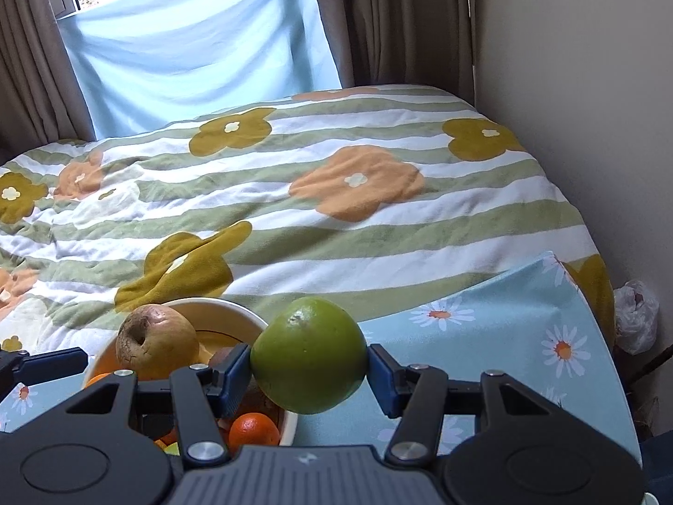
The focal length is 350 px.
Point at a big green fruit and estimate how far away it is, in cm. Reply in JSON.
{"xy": [308, 361], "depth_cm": 12.0}
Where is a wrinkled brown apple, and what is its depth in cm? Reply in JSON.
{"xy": [156, 340], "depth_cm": 23.8}
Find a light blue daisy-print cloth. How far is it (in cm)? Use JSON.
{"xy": [527, 321], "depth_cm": 26.6}
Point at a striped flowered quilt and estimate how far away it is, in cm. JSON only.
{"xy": [383, 200], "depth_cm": 66.3}
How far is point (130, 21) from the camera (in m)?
0.999
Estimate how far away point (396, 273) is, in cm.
54.9
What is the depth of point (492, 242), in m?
0.534
